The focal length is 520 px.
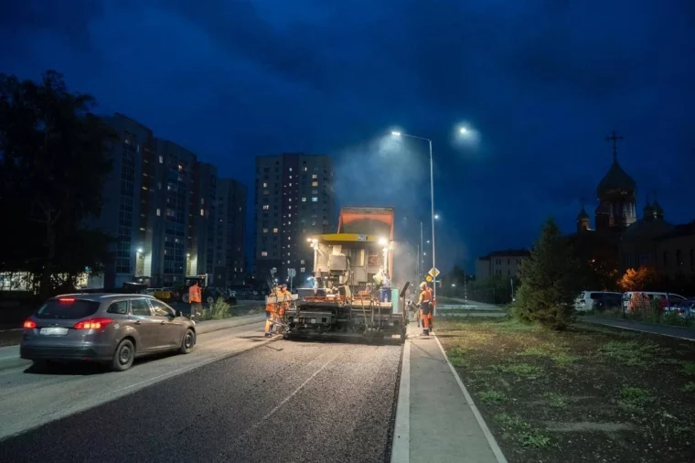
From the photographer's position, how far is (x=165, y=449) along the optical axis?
559cm

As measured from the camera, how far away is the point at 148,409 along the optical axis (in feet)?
24.0

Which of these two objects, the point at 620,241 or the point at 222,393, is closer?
the point at 222,393

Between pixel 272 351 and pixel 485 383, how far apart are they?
6.19 meters

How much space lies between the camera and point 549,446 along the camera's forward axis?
5.82 metres

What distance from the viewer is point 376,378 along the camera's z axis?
1018 centimetres

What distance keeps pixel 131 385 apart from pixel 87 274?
31.1m

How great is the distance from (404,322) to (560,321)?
7629mm

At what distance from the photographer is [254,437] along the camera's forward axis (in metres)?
6.04

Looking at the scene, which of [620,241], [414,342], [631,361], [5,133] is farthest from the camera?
[620,241]

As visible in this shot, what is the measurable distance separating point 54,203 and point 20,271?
6.59 meters

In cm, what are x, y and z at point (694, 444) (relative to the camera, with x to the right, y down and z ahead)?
(400, 245, 593)

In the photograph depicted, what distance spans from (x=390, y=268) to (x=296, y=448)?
12.4 metres

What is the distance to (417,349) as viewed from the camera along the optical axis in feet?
48.1

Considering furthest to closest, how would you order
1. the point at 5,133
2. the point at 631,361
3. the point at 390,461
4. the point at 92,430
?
the point at 5,133
the point at 631,361
the point at 92,430
the point at 390,461

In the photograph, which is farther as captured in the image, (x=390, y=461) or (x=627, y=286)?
(x=627, y=286)

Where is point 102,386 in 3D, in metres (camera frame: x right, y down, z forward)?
(-4.24, 2.69, 8.94)

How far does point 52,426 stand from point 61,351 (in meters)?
3.76

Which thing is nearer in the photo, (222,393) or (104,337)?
(222,393)

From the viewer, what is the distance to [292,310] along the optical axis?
1617cm

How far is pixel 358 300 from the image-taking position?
16.1 m

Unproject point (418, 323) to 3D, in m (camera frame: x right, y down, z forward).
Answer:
(3.13, 4.06, 22.77)

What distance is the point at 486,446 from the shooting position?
5.66 meters
